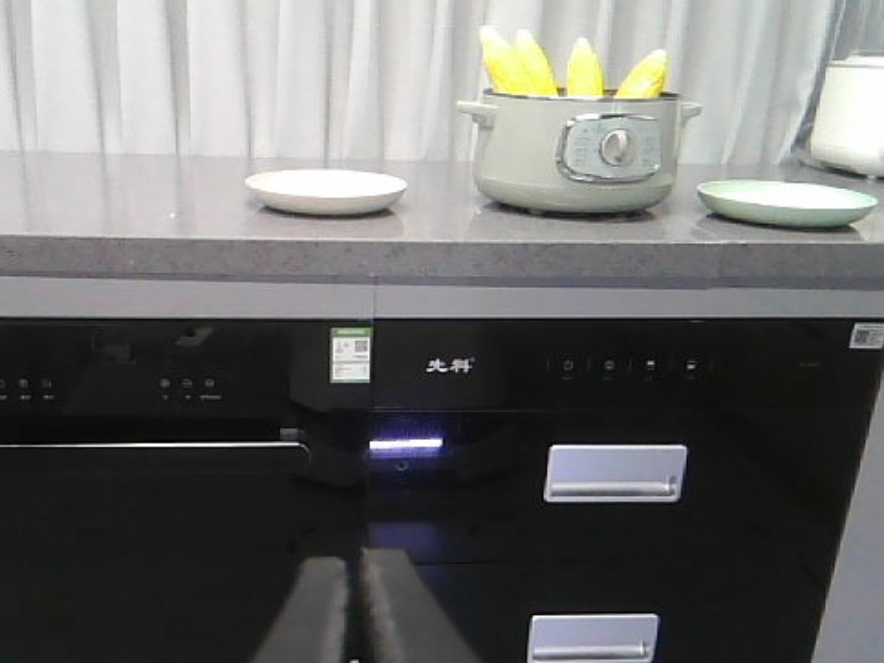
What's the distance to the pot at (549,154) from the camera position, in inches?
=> around 40.5 in
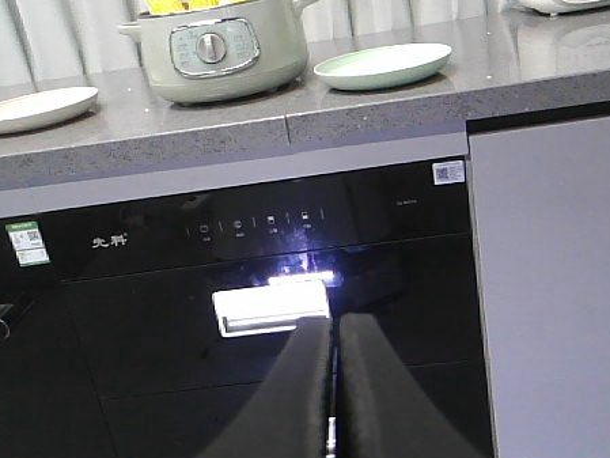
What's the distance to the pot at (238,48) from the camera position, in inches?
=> around 36.3 in
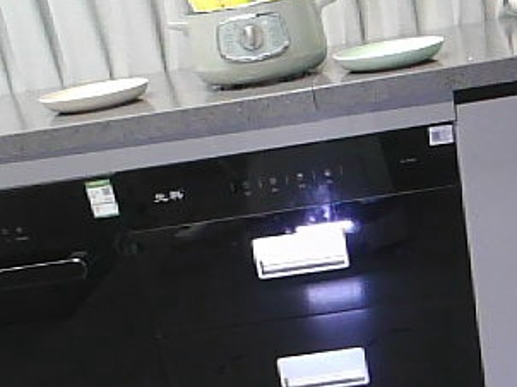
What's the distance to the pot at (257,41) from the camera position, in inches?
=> around 56.4 in
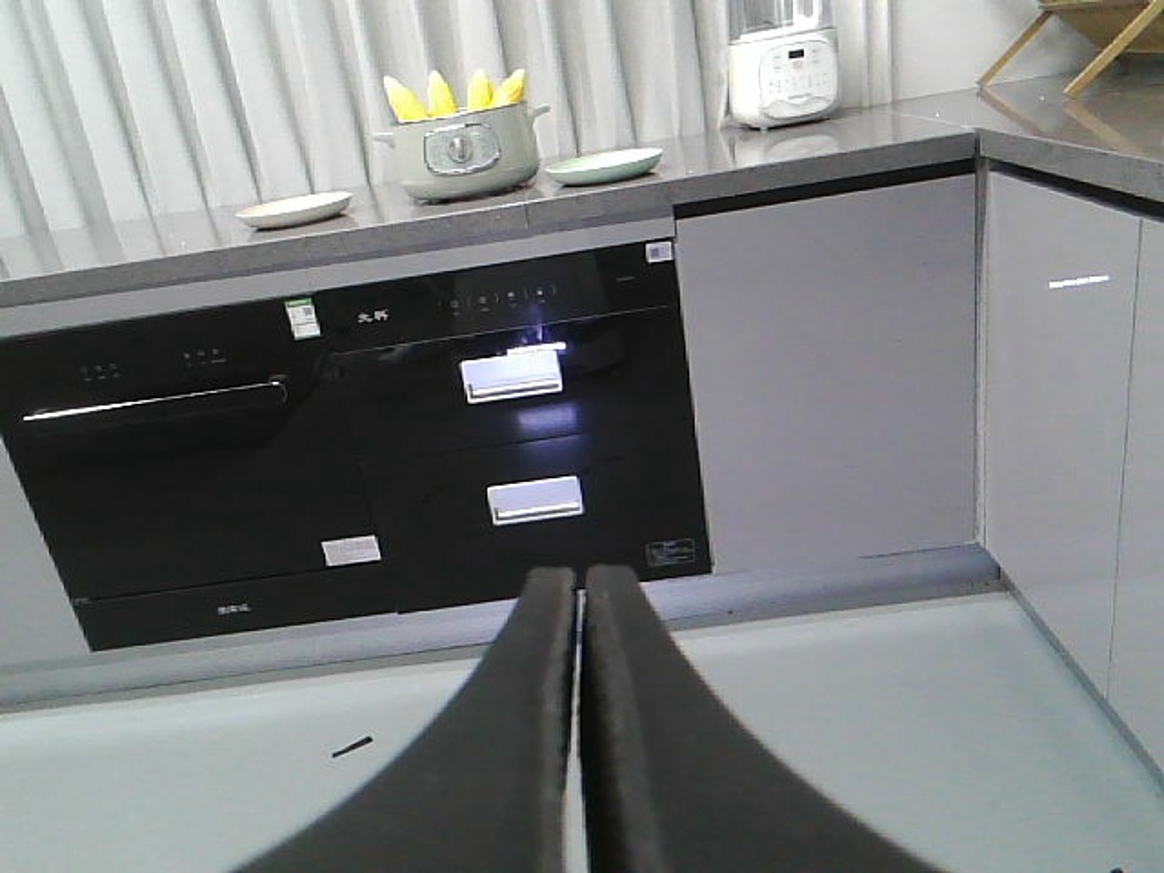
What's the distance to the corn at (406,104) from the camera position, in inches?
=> around 60.6 in
